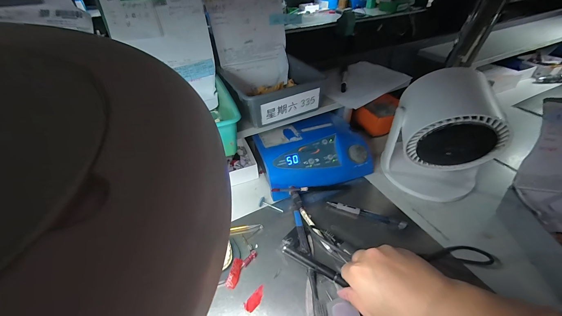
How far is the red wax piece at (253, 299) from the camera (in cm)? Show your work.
Edge pixels: (263, 286), (244, 309)
Real size ~ 4.1 cm
Apparent size = sqrt((263 - 244)**2 + (309 - 286)**2) = 30 px
Focal length ~ 240 px
Depth = focal length * real size / apparent size = 240 * 4.1 / 30 = 32.8 cm
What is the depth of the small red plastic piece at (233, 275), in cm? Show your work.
Edge pixels: (240, 258), (229, 288)
Real size ~ 4.7 cm
Apparent size = sqrt((240 - 229)**2 + (288 - 258)**2) = 32 px
Depth = focal length * real size / apparent size = 240 * 4.7 / 32 = 35.2 cm
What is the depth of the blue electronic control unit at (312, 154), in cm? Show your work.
Edge pixels: (265, 170), (364, 139)
Real size ~ 21.8 cm
Apparent size = sqrt((364 - 265)**2 + (170 - 139)**2) = 104 px
Depth = focal length * real size / apparent size = 240 * 21.8 / 104 = 50.3 cm
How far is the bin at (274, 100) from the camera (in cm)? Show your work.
Edge pixels: (232, 97), (325, 77)
Real size ~ 18.1 cm
Apparent size = sqrt((325 - 232)**2 + (97 - 77)**2) = 95 px
Depth = focal length * real size / apparent size = 240 * 18.1 / 95 = 45.7 cm
